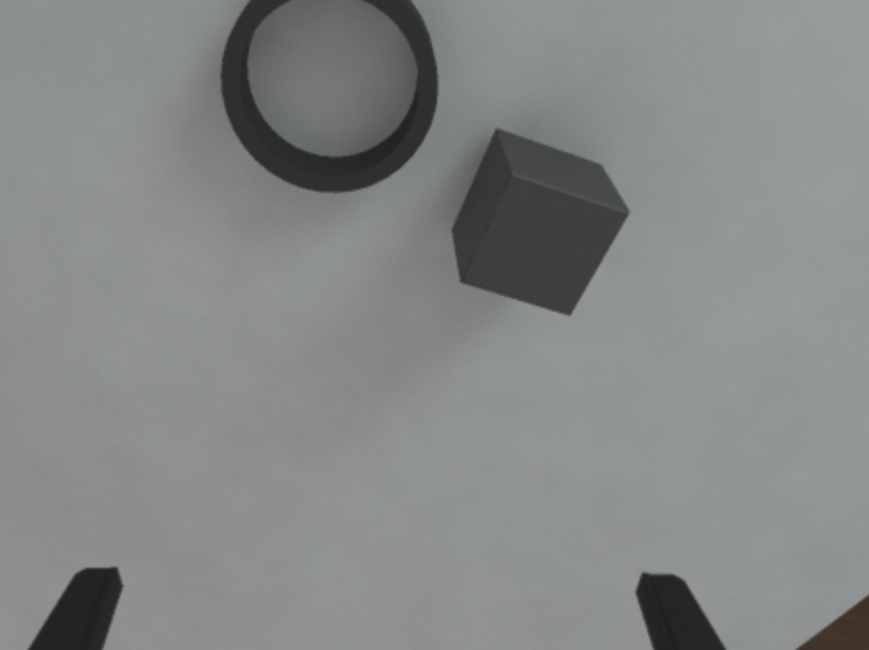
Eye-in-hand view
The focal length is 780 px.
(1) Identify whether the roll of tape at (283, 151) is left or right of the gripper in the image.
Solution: Left, I think.
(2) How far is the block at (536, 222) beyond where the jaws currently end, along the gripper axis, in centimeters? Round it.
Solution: Still 22 cm.
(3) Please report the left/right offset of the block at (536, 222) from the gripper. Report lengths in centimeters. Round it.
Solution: For the block at (536, 222): 7 cm to the right.
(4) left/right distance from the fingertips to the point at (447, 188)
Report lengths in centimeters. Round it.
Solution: 3 cm to the right, approximately.
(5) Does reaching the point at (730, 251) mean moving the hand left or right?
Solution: Right, judging by the image.
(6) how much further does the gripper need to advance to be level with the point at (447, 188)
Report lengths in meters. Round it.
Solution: Estimated 0.28 m.
